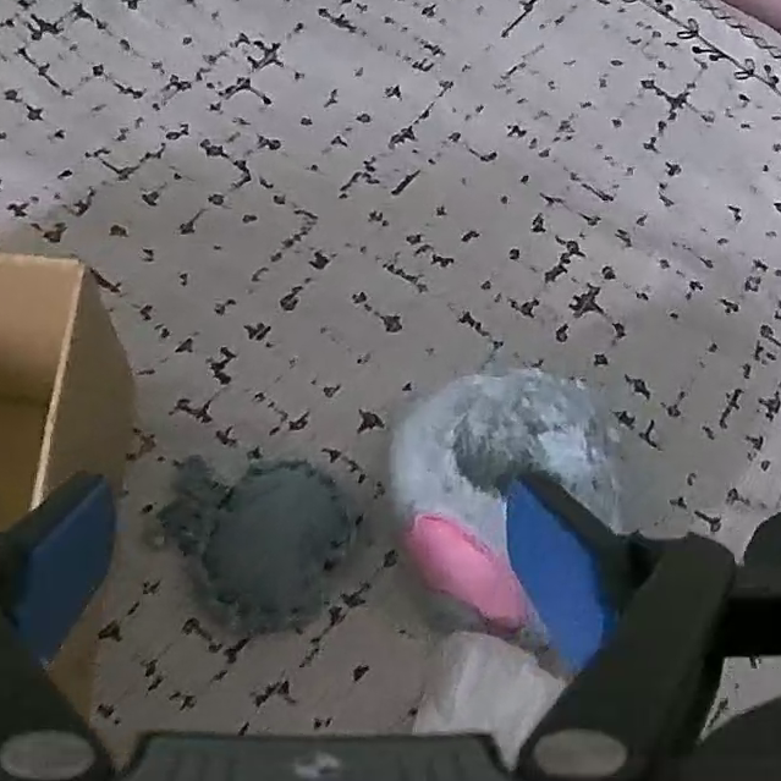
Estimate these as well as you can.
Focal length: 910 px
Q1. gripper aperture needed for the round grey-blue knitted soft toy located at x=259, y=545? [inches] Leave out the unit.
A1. 2.4

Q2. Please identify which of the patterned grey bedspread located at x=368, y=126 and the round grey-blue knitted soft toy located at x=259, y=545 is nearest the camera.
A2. round grey-blue knitted soft toy

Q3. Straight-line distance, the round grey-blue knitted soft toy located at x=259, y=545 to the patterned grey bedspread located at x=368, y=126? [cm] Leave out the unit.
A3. 21.5

